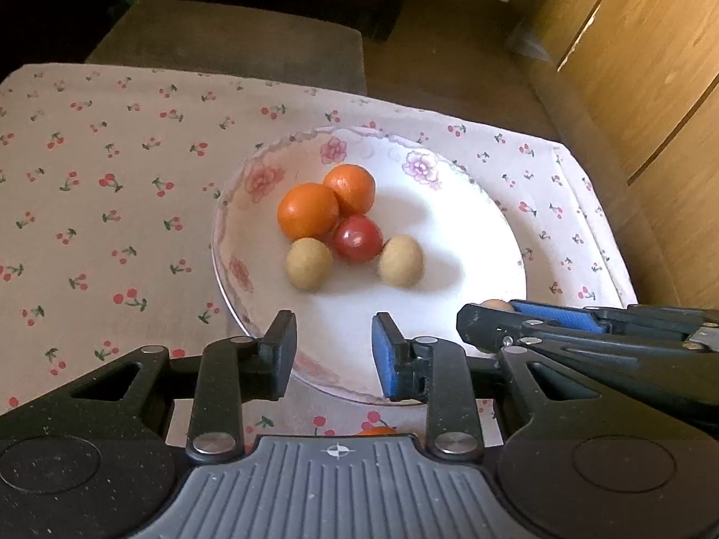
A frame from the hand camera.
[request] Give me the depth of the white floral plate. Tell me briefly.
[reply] Close to 28.6 centimetres.
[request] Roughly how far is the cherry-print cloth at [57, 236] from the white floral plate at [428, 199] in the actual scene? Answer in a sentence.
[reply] I get 24.9 centimetres.
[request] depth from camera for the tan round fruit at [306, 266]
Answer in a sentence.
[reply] It's roughly 21.5 centimetres from the lens.
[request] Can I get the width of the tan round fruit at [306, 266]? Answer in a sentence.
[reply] It's about 2.4 centimetres across.
